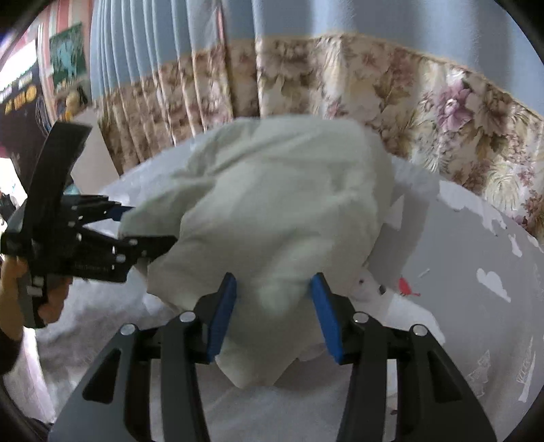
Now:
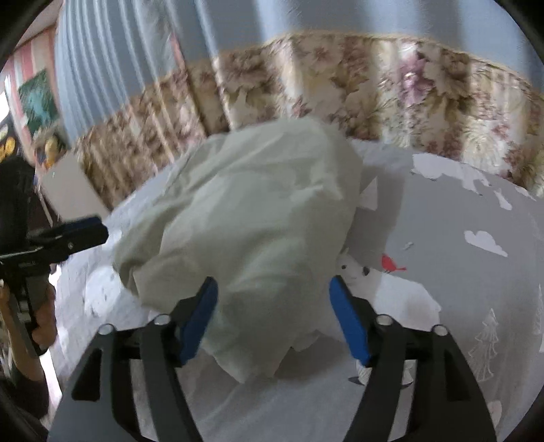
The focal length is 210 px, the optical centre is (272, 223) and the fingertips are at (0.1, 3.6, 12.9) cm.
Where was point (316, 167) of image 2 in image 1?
[353, 172]
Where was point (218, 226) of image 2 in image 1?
[244, 217]
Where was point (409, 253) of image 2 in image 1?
[424, 279]
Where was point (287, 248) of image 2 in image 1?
[312, 253]
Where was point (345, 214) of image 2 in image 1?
[373, 228]
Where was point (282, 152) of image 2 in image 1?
[319, 150]
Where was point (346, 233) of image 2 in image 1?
[371, 247]
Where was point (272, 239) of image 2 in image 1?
[298, 240]
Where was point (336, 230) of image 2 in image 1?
[362, 243]
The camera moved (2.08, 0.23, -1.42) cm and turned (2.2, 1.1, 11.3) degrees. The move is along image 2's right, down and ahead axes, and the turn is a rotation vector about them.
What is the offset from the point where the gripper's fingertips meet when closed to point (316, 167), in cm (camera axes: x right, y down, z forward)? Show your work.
Same point in image 1: (353, 172)
Lens distortion: too large to triangulate
Depth ≈ 19.8 cm
Right of the camera ≈ 4.3 cm
Down from the camera ≈ -5.5 cm
From the fingertips = (right, down, depth) − fingertips = (4.3, -5.5, 19.8) − (0.1, 3.6, 12.9) = (4.2, -9.1, 6.9) cm
Between the fingers? no
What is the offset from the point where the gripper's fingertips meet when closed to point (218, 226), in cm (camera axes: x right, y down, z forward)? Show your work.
Same point in image 1: (244, 217)
Lens distortion: too large to triangulate
Depth ≈ 15.8 cm
Right of the camera ≈ -4.2 cm
Down from the camera ≈ 0.3 cm
From the fingertips = (right, down, depth) − fingertips = (-4.2, 0.3, 15.8) − (0.1, 3.6, 12.9) = (-4.3, -3.3, 2.9) cm
Between the fingers? no
